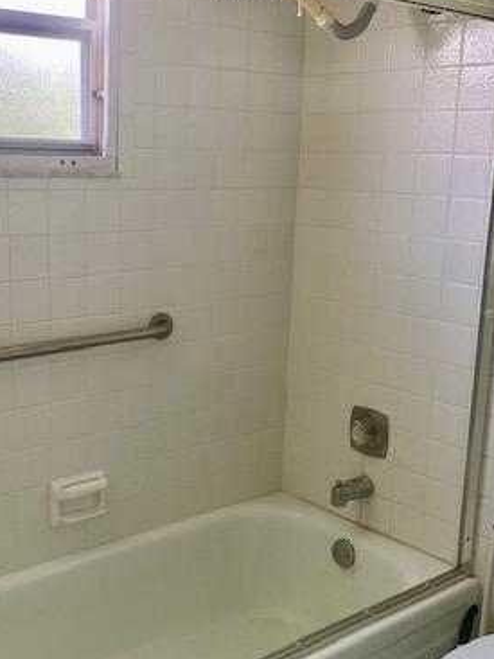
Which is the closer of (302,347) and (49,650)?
(49,650)

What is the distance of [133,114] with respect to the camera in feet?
7.65

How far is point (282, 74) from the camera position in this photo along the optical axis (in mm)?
2649

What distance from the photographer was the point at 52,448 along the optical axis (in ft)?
7.72

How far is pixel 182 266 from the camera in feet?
8.30

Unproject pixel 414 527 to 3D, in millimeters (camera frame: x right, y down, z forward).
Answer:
(479, 569, 2541)

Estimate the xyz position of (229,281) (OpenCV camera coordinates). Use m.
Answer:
(-0.06, -0.15, 2.65)

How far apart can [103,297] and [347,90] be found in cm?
94

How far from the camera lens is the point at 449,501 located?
245 centimetres

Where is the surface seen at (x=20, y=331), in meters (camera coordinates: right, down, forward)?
(-0.58, 0.00, 2.22)

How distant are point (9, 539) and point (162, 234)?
3.07ft

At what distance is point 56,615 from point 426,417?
1.16 meters

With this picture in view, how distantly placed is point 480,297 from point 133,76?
108cm

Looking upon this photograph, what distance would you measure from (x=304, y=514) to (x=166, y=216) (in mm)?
1034

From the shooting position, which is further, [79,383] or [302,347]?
[302,347]

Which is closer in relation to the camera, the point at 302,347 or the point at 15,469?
the point at 15,469

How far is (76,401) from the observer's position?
238cm

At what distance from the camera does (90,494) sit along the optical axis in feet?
7.96

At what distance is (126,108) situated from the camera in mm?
2312

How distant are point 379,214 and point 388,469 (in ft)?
2.44

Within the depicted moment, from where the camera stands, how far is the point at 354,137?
2577 millimetres
